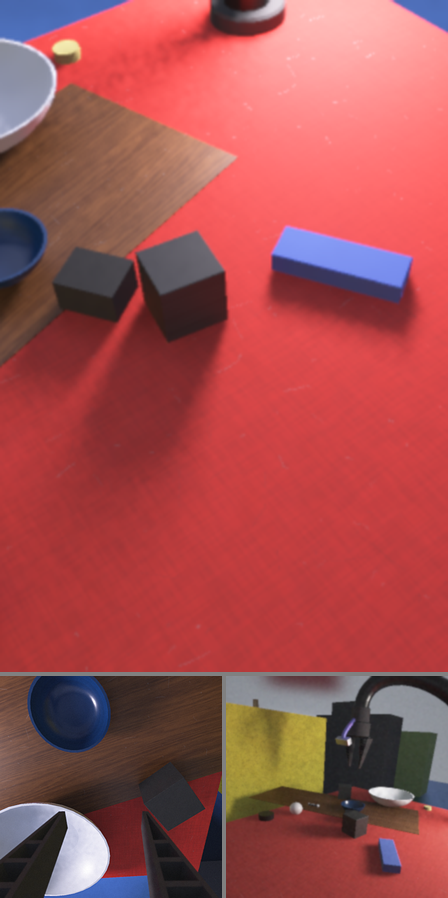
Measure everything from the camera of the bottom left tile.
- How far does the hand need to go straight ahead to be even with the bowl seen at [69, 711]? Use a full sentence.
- Measured along the approach axis, the fingertips are short of the bowl seen at [69, 711] by 15.4 cm.
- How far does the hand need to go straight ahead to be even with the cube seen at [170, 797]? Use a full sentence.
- Measured along the approach axis, the fingertips are short of the cube seen at [170, 797] by 10.4 cm.
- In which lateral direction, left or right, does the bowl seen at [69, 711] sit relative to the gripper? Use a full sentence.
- To reach the bowl seen at [69, 711], the hand has to go left.
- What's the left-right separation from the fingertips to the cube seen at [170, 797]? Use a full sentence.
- To be in line with the cube seen at [170, 797], the fingertips should slide 7.0 cm to the right.
